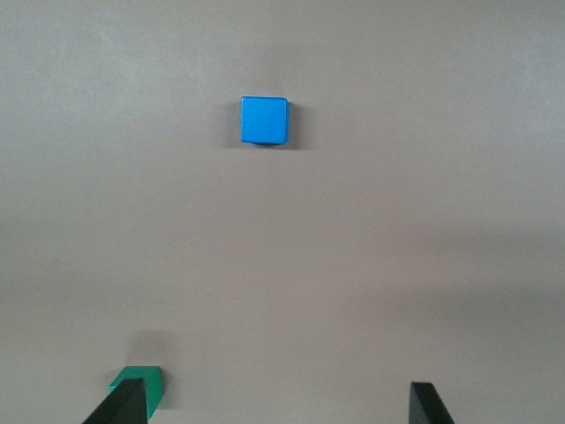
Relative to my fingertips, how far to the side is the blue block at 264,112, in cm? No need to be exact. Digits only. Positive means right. -4
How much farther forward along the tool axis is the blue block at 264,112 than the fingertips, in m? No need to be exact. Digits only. 0.34
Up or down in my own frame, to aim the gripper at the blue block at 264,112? up
